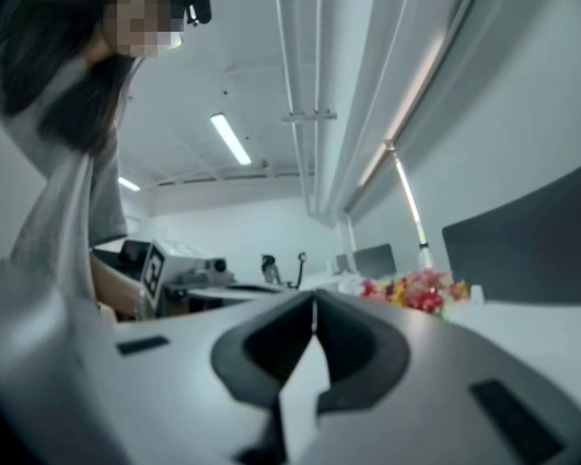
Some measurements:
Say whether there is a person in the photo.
Yes, there is a person on the left side.
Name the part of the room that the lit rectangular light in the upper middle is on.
The ceiling
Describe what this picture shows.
A gripper's-eye view of a bright indoor room, with a long-haired person in grey at the left, some equipment, a colorful cluster on the right and dark screen-like panels.
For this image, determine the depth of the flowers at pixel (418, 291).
approx. 15.6 cm
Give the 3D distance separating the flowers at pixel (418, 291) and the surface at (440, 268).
approx. 89.2 cm
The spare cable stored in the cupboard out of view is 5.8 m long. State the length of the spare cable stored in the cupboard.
5.8 m
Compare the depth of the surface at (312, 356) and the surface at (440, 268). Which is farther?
the surface at (440, 268)
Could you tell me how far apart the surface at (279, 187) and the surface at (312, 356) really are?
approx. 389.0 cm
